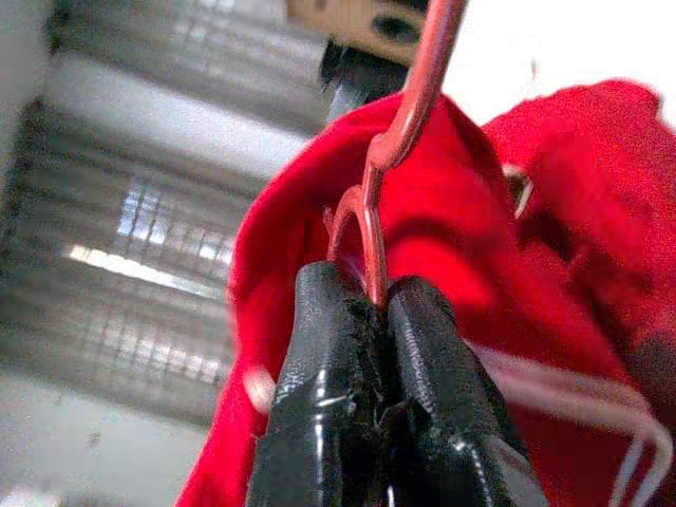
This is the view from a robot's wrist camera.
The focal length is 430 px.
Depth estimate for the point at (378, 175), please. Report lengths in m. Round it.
0.09 m

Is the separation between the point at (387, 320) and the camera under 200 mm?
Yes

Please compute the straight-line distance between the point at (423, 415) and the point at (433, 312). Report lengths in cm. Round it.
2 cm

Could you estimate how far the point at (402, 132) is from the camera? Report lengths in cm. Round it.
7 cm

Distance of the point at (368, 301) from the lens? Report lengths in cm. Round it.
8 cm

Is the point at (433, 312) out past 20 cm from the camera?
No

